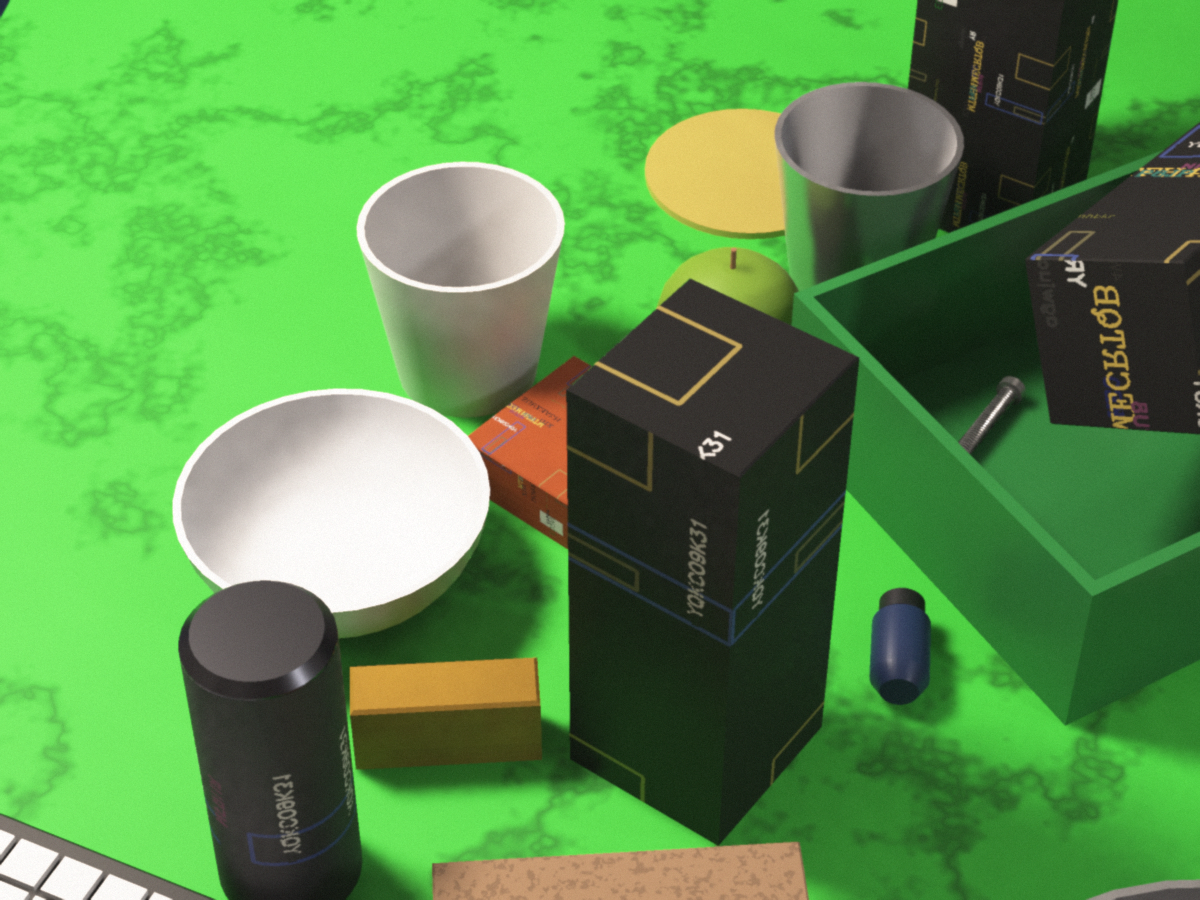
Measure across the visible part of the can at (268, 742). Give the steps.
Physical size ≈ 5.2 cm
Endpoints: (196, 751), (348, 734)
Apparent size = √((348 − 196)² + (751 − 734)²) = 153 px
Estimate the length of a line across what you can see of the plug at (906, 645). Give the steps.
Physical size ≈ 2.3 cm
Endpoints: (871, 644), (930, 647)
Apparent size = √((930 − 871)² + (647 − 644)²) = 59 px
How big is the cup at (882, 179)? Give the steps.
Physical size ≈ 7.8 cm
Endpoints: (780, 191), (955, 172)
Apparent size = √((955 − 780)² + (191 − 172)²) = 176 px
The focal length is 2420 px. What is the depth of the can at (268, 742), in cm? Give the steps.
Distance = focal length × physical size ÷ apparent size = 2420 × 5.2 ÷ 153 = 82.2 cm
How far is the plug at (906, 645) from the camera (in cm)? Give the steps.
Distance = focal length × physical size ÷ apparent size = 2420 × 2.3 ÷ 59 = 94.3 cm
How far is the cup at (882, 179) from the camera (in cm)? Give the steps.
Distance = focal length × physical size ÷ apparent size = 2420 × 7.8 ÷ 176 = 107.2 cm
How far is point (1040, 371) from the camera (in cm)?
109.3
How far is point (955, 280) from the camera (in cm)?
106.3
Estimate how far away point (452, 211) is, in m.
1.08
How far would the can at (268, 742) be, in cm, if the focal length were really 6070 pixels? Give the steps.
Distance = focal length × physical size ÷ apparent size = 6070 × 5.2 ÷ 153 = 206.3 cm
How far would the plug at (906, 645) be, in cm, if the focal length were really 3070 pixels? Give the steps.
Distance = focal length × physical size ÷ apparent size = 3070 × 2.3 ÷ 59 = 119.7 cm
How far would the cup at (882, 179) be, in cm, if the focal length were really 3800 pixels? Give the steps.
Distance = focal length × physical size ÷ apparent size = 3800 × 7.8 ÷ 176 = 168.4 cm
